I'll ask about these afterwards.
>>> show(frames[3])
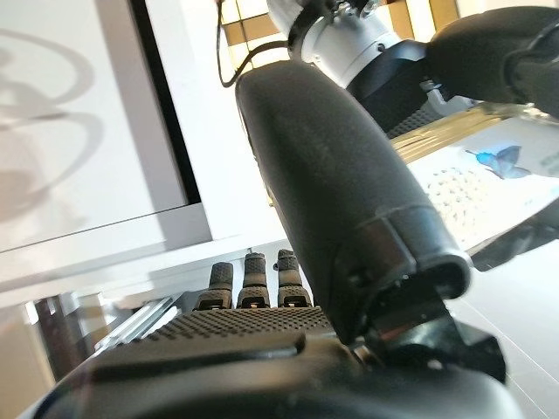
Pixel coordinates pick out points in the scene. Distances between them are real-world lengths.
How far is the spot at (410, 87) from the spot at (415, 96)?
0.6 cm.
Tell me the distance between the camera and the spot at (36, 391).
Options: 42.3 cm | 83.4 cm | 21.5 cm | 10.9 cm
42.3 cm
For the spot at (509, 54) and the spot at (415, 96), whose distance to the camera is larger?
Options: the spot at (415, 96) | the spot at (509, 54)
the spot at (415, 96)
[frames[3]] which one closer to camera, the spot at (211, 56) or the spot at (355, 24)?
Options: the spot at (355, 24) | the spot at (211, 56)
the spot at (355, 24)
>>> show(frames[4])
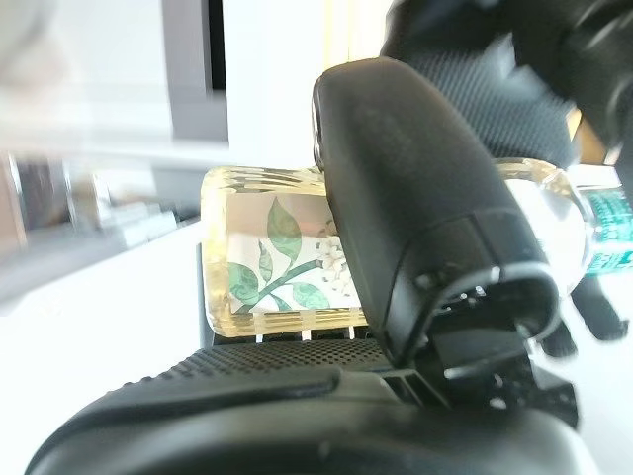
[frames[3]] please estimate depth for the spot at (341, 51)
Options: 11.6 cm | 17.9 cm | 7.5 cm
17.9 cm
